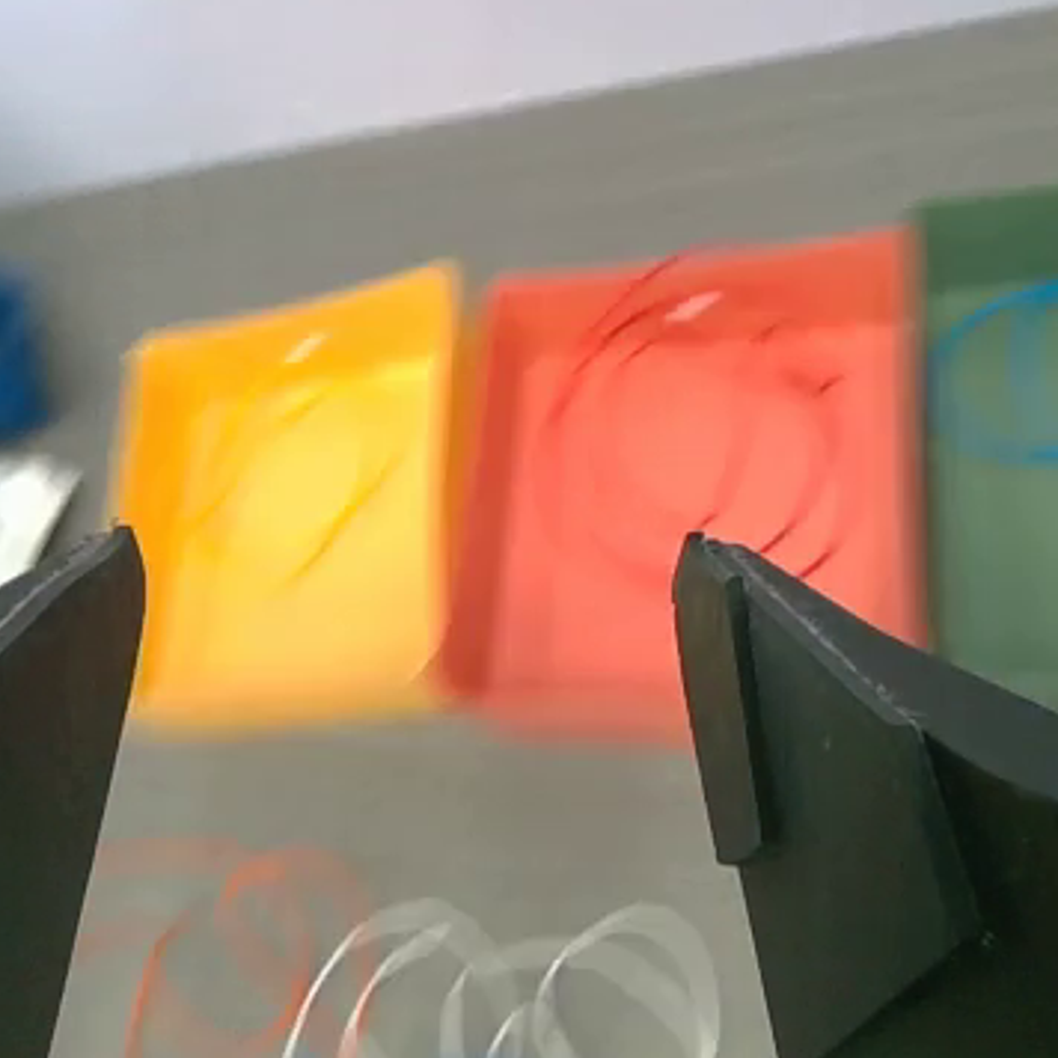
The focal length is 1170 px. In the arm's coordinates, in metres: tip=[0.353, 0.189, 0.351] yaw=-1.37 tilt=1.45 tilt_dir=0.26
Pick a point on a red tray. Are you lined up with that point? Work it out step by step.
Red tray: pixel (714, 390)
Going straight down, the gripper lands at: (827, 943)
Error right in the image ≈ -0.010 m
Error up in the image ≈ 0.232 m
Image right, in the arm's axes = (cos(yaw), sin(yaw)) = (cos(-1.37), sin(-1.37)) = (0.199, -0.980)
Image up, in the arm's axes = (-sin(yaw), cos(yaw)) = (0.980, 0.199)
Move = error right · image right + error up · image up = -0.010 · (0.199, -0.980) + 0.232 · (0.980, 0.199) = (0.225, 0.056) m
Target = tip + move = (0.353, 0.189) + (0.225, 0.056) = (0.578, 0.245) m
Distance to move = √(0.225² + 0.056²) = 0.232 m
Lined up (within 0.02 m)? 0.232 ≥ 0.02, so no
